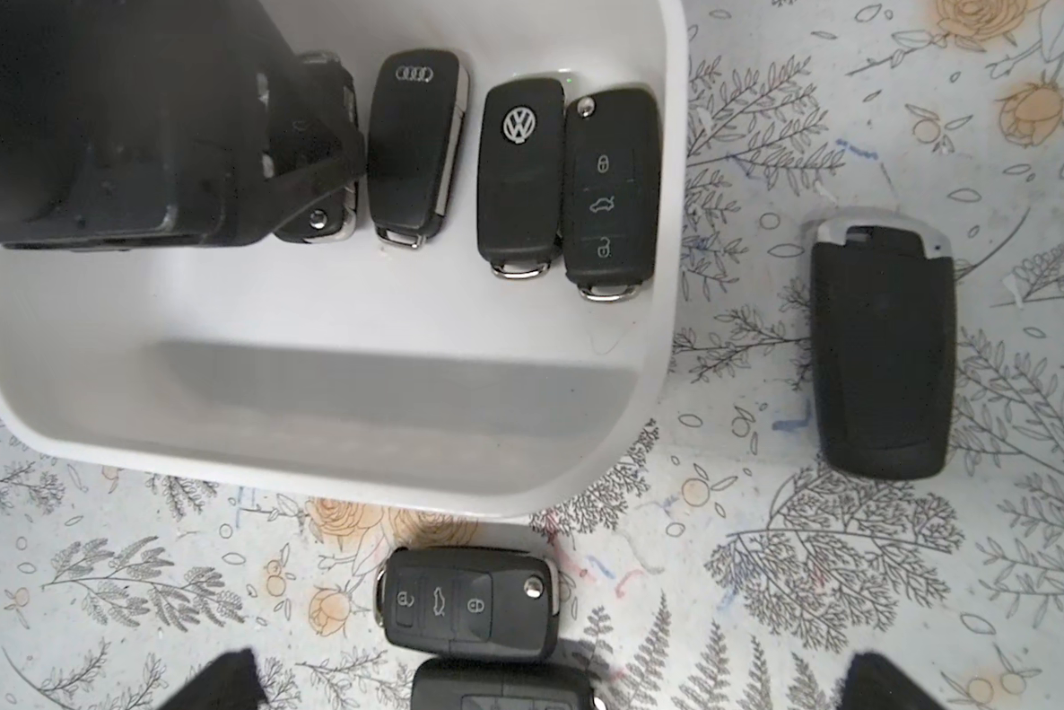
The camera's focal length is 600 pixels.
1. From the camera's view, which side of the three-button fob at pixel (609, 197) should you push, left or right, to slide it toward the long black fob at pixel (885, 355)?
left
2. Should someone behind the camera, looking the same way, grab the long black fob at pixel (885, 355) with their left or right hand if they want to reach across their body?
left
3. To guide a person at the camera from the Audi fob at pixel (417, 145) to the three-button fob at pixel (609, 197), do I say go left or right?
right
